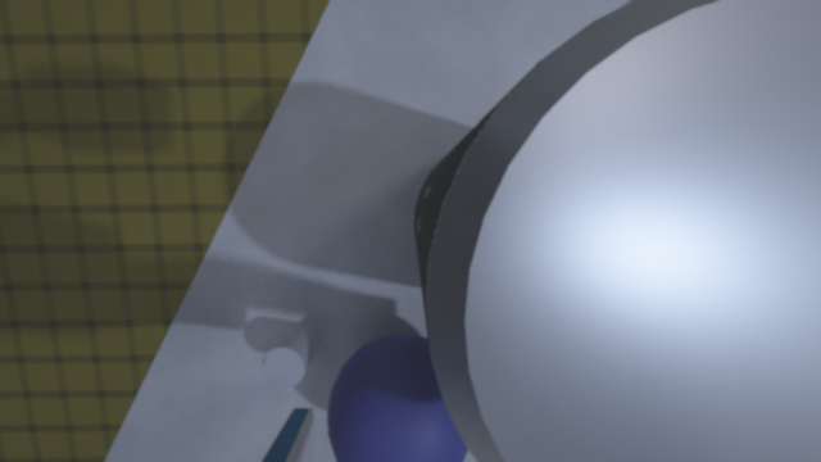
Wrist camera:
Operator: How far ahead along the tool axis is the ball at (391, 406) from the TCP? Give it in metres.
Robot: about 0.012 m
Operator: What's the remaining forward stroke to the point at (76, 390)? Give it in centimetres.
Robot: about 6.5 cm
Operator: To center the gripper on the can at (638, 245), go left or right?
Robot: right
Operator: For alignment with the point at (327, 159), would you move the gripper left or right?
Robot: left
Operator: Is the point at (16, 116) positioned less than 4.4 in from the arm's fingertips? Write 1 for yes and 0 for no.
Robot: 0
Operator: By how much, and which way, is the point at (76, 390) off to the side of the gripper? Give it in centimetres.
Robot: 16.7 cm left
